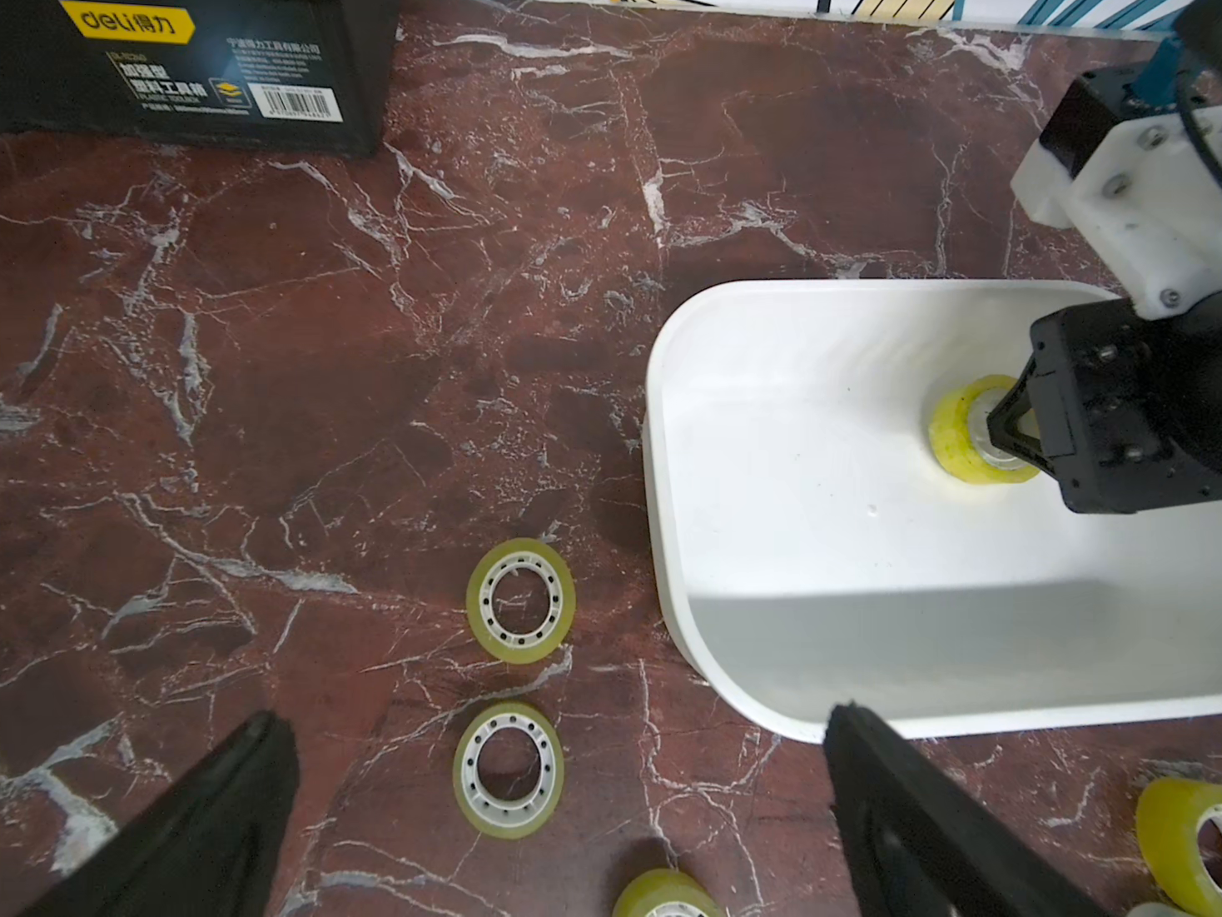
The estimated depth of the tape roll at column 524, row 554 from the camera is 24.2 centimeters.
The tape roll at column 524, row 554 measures 4.5 centimeters across.
